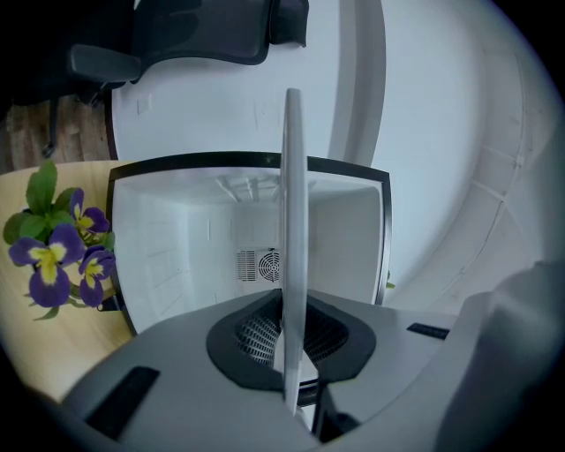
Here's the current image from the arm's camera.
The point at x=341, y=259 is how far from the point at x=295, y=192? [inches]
Approximately 9.2 in.

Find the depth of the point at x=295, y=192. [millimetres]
About 78 mm.

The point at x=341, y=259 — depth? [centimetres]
26.1 cm.

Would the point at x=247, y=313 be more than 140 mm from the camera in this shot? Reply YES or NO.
NO

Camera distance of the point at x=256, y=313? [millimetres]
Its depth is about 72 mm.

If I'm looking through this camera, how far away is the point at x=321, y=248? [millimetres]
Roughly 337 mm.

